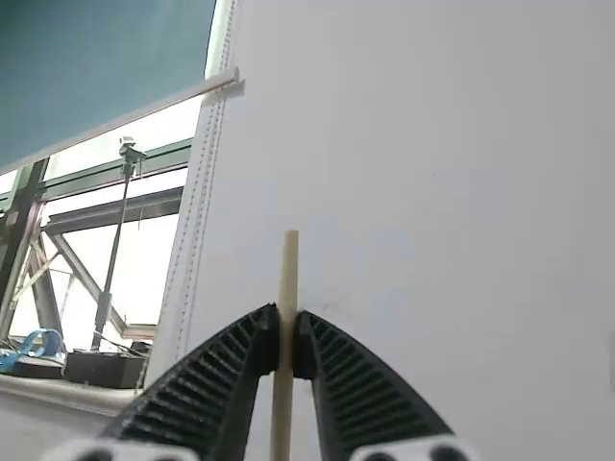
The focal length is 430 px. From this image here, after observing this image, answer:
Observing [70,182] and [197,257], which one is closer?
[197,257]

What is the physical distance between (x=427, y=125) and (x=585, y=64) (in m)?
0.17

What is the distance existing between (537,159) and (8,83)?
1.51 metres

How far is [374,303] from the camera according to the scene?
0.49m

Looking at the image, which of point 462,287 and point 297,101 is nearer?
point 462,287

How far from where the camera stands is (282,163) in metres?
0.62

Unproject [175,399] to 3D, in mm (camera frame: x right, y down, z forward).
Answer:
(-28, 33, 86)

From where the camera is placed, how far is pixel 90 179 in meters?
1.05

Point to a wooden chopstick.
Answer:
(287, 265)

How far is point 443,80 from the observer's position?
1.704ft

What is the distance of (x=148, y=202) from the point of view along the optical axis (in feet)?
3.00

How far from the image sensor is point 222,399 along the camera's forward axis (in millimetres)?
89

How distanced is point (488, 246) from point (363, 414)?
392mm

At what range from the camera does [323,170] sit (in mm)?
580

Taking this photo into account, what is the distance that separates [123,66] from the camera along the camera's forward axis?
96.9cm

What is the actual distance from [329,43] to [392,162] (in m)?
0.23

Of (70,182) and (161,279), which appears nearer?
(161,279)

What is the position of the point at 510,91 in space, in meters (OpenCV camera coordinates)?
(0.210, -0.152, 0.472)
